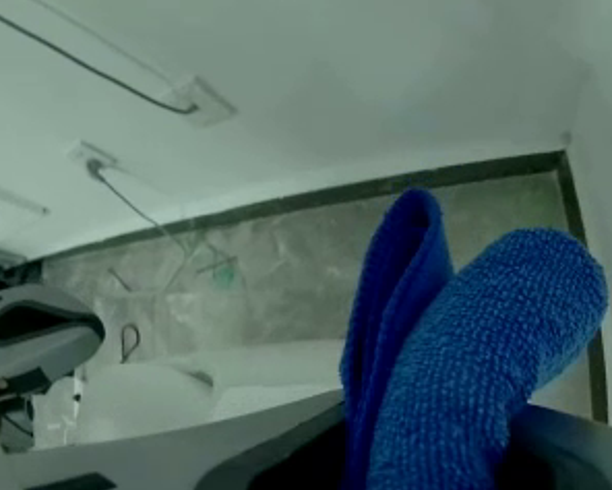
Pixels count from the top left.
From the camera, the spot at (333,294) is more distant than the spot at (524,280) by 669 mm.
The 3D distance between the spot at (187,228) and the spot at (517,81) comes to 969 mm.
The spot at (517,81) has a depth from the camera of 358 mm.
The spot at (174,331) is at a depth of 1006 mm.
